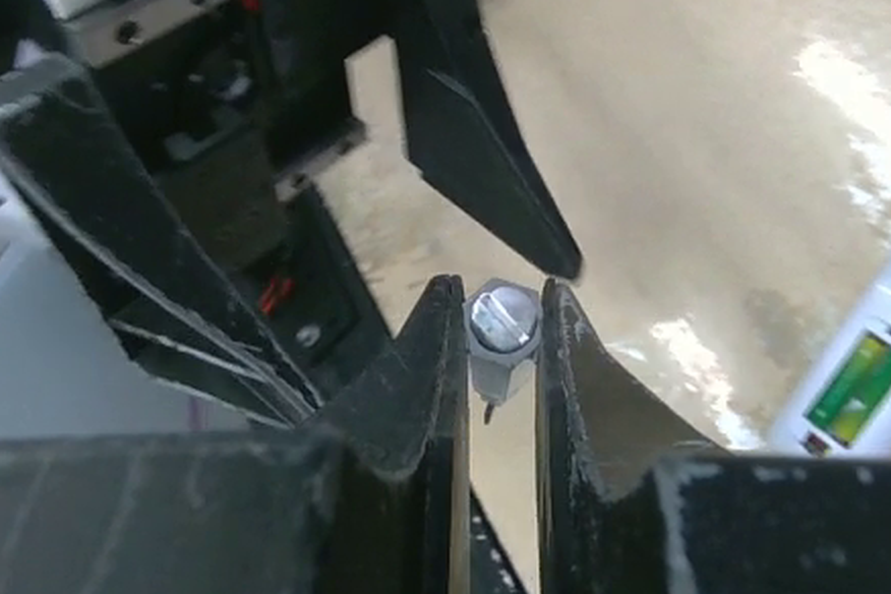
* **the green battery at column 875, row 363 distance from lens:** 13 in
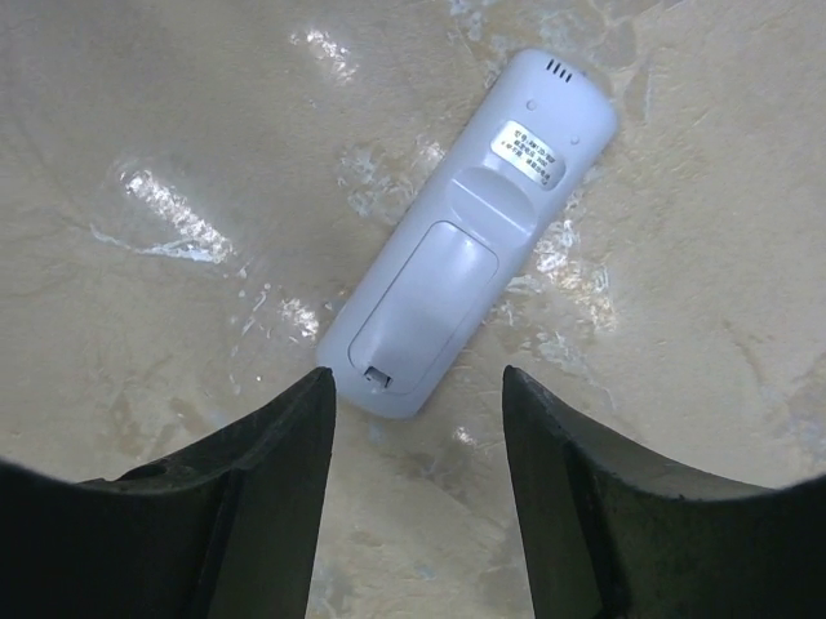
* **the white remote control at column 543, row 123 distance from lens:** 7 in
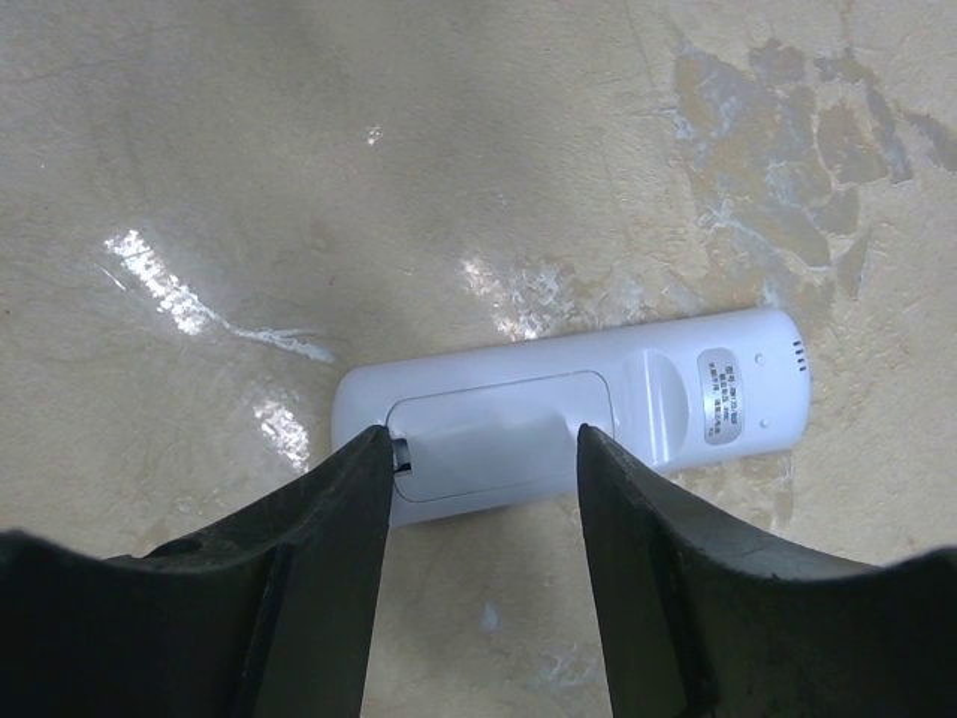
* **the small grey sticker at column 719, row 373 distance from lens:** 7 in
